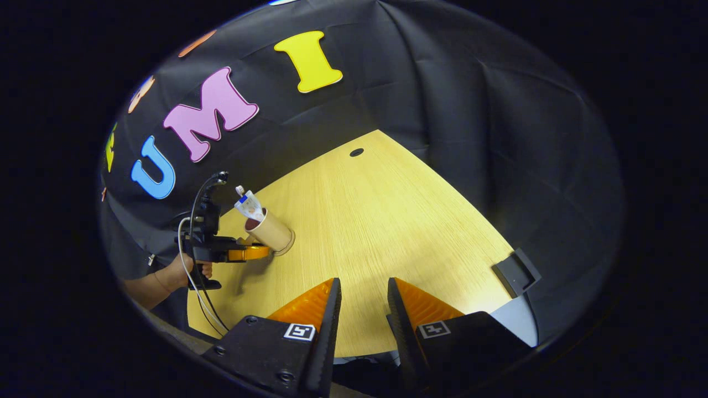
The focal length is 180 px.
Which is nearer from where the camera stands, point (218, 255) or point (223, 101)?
point (218, 255)

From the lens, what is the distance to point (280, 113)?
0.55 m

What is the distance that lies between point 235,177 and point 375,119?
0.70 metres

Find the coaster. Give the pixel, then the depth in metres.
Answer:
[288, 246], 0.422 metres

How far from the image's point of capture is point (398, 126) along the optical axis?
712 mm

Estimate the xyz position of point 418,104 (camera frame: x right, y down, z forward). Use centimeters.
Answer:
(28.2, -49.8, 63.6)

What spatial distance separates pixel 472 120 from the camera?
47.7 centimetres

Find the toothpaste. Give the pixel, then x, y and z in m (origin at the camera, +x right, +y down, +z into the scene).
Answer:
(249, 205), at (-0.235, 0.005, 0.348)

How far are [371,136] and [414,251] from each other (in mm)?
567

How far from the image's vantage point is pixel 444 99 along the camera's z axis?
0.48 m

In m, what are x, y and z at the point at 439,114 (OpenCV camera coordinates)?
(0.329, -0.395, 0.550)

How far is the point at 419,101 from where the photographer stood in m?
0.63

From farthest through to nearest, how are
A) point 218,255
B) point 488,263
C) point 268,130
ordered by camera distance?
point 268,130 → point 218,255 → point 488,263

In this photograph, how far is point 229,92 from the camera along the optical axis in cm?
39.2

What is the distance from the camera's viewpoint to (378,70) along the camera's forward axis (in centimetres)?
49.4

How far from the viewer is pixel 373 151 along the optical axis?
586mm

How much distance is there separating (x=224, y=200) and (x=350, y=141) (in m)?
0.73

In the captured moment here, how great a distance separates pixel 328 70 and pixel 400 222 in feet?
2.06

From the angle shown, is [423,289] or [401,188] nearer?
[423,289]
